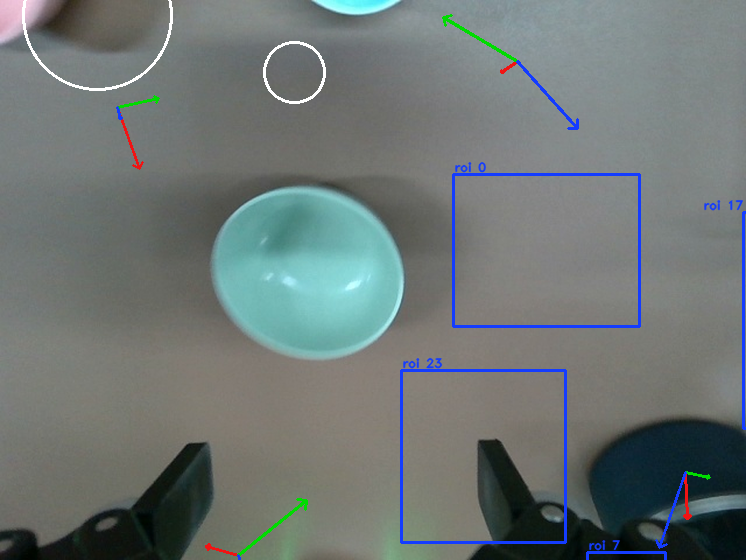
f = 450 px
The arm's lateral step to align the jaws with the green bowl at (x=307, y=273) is 4 cm to the left.
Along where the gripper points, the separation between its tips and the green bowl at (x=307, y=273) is 21 cm.
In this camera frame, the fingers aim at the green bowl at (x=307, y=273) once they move up.
